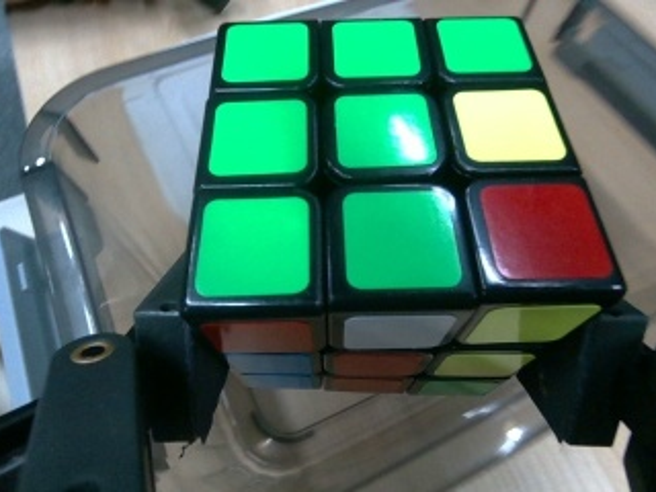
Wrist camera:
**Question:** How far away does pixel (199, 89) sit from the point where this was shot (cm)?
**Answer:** The camera is 32.1 cm from pixel (199, 89).

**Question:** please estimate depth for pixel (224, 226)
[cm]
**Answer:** Depth: 5.6 cm.

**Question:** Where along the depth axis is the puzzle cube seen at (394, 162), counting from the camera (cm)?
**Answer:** That's 5.9 cm.

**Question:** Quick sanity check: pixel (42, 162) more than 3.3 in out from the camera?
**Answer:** Yes.

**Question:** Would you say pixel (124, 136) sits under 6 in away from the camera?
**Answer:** No.

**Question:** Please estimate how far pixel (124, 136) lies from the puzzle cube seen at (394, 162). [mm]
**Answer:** Looks like 287 mm.

